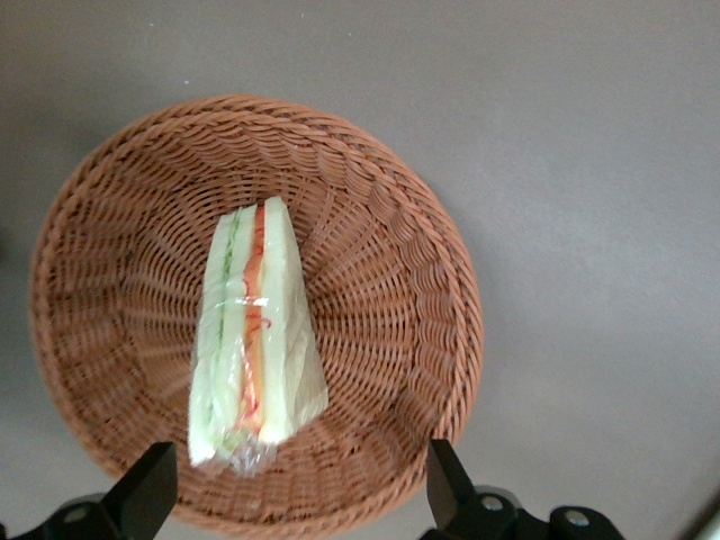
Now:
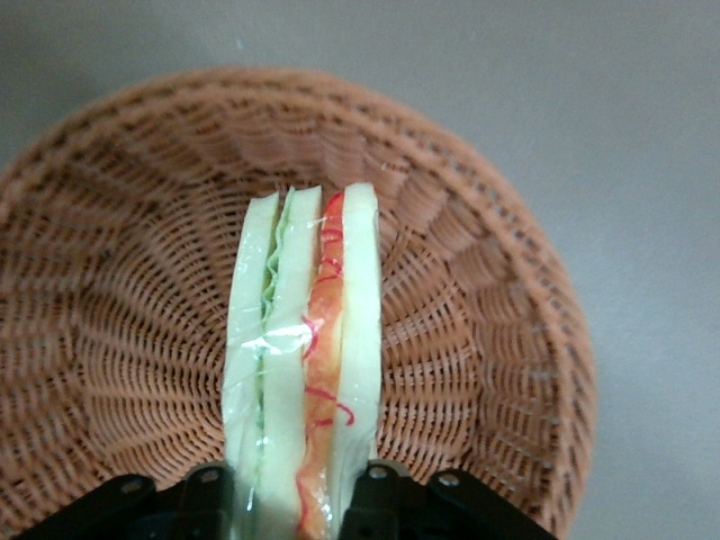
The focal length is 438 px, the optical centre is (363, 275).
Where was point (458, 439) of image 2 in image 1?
[407, 335]
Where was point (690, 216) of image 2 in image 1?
[544, 131]
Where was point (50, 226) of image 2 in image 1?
[88, 239]
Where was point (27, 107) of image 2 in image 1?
[54, 162]
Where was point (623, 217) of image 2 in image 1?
[494, 143]
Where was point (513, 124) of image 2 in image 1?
[395, 93]
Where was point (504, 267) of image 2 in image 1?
[391, 198]
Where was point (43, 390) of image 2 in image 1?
[109, 358]
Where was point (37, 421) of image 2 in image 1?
[111, 379]
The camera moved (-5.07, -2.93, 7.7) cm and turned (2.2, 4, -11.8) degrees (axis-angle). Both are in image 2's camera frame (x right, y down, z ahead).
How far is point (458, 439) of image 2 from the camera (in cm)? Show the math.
Same point in image 1: (407, 335)
Lens distortion: small
Without the rotation = (407, 335) rotated by (-2.2, -4, 11.8) degrees = (362, 357)
Shift in x = 362 - 458 = -96 px
Pixels from centre = 362 - 363 = -1 px
Depth = (focal length · move right - pixels from centre · move ahead) / shift = (438 · (-5.07) - (-1) · 7.7) / (-96) = (-2220.66 - (-7.7)) / (-96) = -2212.96 / (-96) = 23.1 cm
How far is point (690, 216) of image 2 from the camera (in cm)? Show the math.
Same point in image 1: (544, 131)
Lens distortion: small
Without the rotation = (544, 131) rotated by (-2.2, -4, 11.8) degrees = (530, 188)
Shift in x = 530 - 690 = -160 px
Pixels from centre = 530 - 363 = 167 px
Depth = (focal length · move right - pixels from centre · move ahead) / shift = (438 · (-5.07) - 167 · 7.7) / (-160) = (-2220.66 - 1285.9) / (-160) = -3506.56 / (-160) = 21.9 cm
